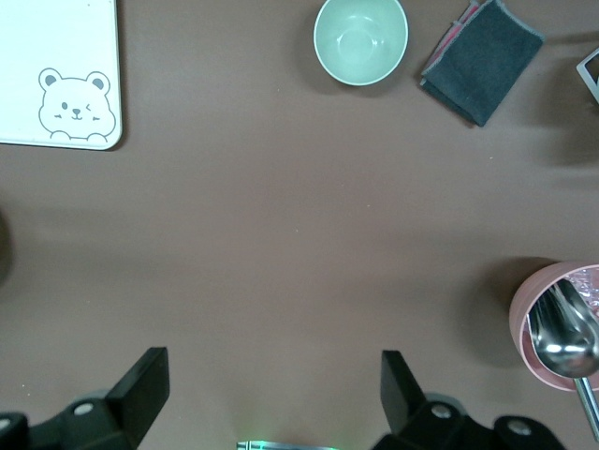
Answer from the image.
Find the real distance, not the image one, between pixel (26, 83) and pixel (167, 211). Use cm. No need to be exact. approx. 27 cm
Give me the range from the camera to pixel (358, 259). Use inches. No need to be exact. approx. 23 in
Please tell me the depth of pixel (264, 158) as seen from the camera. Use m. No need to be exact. approx. 0.55 m
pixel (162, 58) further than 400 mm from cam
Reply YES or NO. YES
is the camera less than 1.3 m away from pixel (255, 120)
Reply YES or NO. YES
